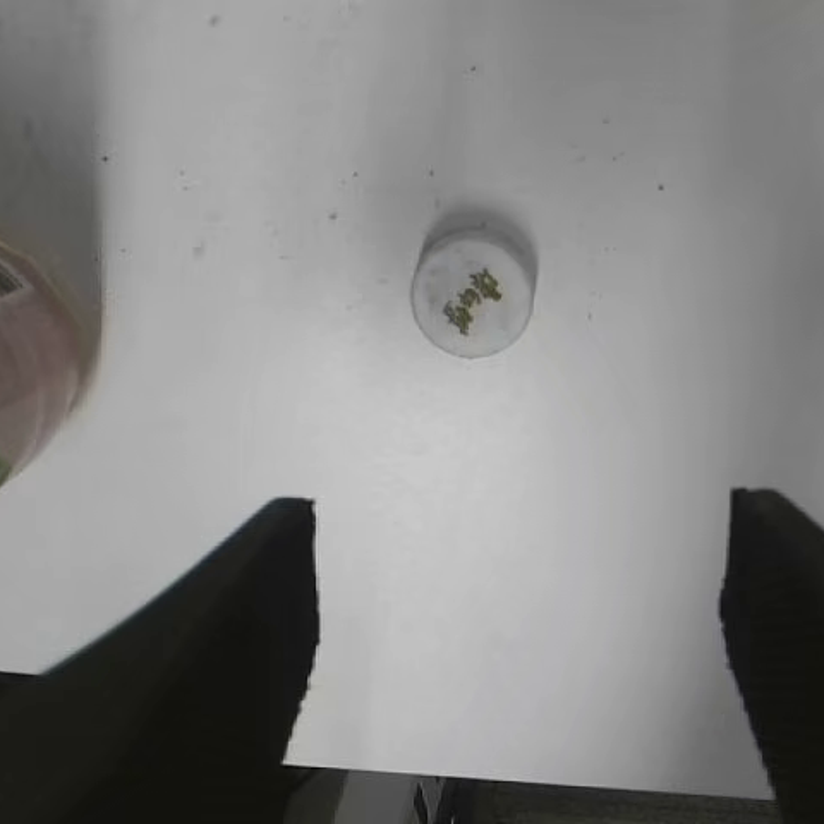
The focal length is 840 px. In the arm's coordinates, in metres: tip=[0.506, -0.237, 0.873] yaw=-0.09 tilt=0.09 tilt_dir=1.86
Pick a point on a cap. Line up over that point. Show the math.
Cap: at (474, 296)
Spot straight below the gripper: (532, 352)
Offset right in the picture ≈ -0.013 m
Offset up in the picture ≈ 0.018 m
Picture right, in the arm's axes = (cos(yaw), sin(yaw)) = (cos(-0.09), sin(-0.09)) = (0.996, -0.090)
Picture up, in the arm's axes = (-sin(yaw), cos(yaw)) = (0.090, 0.996)
Move = offset right × picture right + offset up × picture up = -0.013 × (0.996, -0.090) + 0.018 × (0.090, 0.996) = (-0.011, 0.019) m
Goal = tip + move = (0.506, -0.237) + (-0.011, 0.019) = (0.495, -0.218) m
Distance to move = √((-0.011)² + 0.019²) = 0.022 m
Lined up before the move (within 0.02 m)? 0.022 ≥ 0.02, so no
